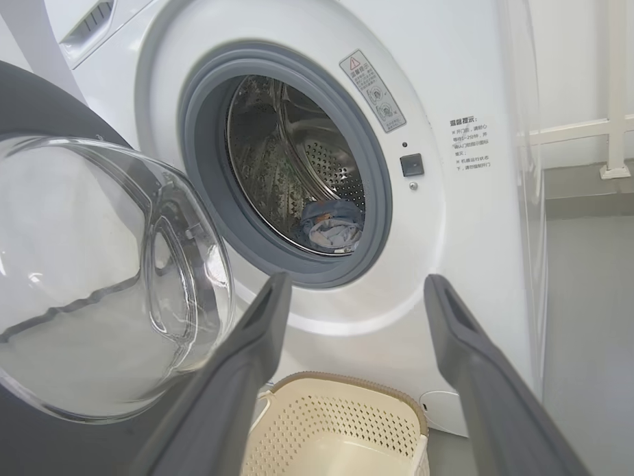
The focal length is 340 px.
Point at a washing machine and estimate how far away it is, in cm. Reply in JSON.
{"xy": [319, 90], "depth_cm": 35.3}
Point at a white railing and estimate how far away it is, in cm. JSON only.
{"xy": [611, 123], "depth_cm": 96.7}
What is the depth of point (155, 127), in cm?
50.7
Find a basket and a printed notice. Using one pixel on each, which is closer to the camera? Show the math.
Basket: at (337, 426), depth ≈ 62.4 cm
Printed notice: at (356, 65), depth ≈ 32.4 cm
Depths: 32.4 < 62.4
Closer: printed notice
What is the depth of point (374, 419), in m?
0.564
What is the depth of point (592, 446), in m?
0.481
